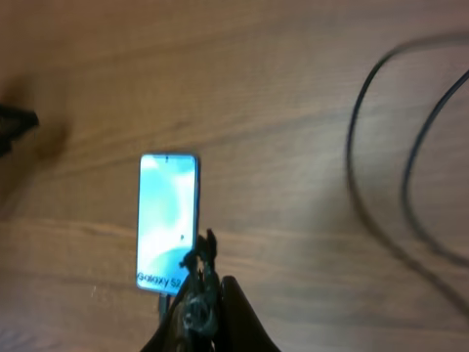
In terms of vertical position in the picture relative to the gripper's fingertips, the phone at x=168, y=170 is further up.
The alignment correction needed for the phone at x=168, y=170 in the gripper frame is 6cm to the left and 7cm down.
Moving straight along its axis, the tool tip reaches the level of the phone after 26cm.
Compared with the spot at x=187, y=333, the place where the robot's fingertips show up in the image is higher.
